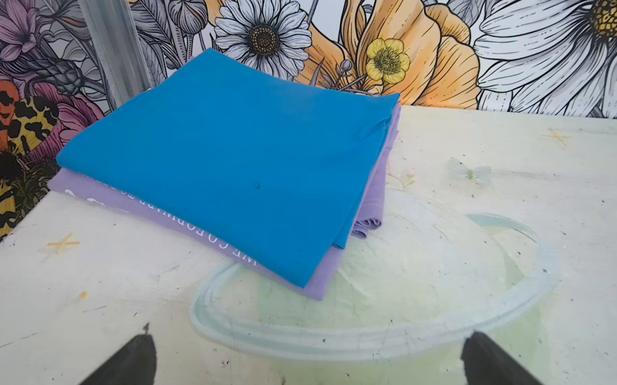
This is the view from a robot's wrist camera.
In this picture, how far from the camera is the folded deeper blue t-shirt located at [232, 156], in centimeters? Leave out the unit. 25.9
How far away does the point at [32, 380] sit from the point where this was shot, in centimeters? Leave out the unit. 18.5
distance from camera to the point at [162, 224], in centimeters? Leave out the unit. 24.4
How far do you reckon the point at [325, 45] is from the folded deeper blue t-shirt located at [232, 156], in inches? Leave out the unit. 9.3
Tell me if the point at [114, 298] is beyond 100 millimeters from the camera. Yes.
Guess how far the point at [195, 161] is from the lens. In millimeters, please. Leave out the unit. 254
